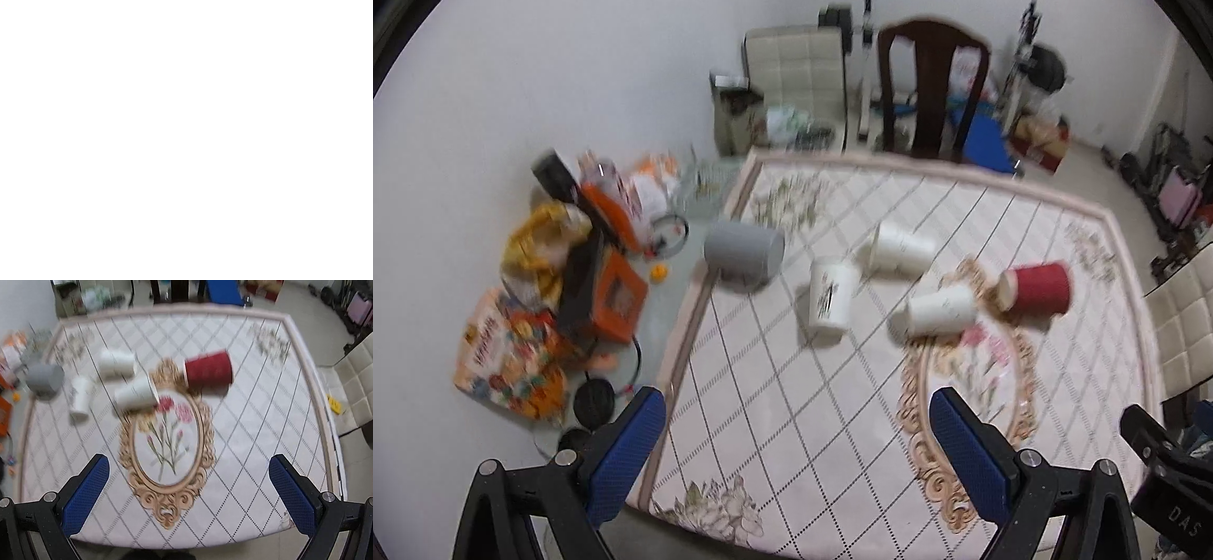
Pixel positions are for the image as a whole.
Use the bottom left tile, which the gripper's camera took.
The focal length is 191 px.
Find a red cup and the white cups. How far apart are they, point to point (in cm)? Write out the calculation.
Red cup: pixel (208, 373), depth ≈ 42.0 cm
White cups: pixel (80, 396), depth ≈ 39.6 cm
Difference in the image plane ≈ 30.1 cm
Depth difference = 42.0 - 39.6 = 2.4 cm
Distance = √(difference in the image plane² + depth difference²) = √(30.1² + 2.4²) = 30.2 cm
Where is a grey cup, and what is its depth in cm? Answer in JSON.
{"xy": [44, 377], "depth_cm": 39.6}
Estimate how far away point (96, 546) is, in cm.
69.3
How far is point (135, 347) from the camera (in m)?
0.528
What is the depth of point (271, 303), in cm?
182.0
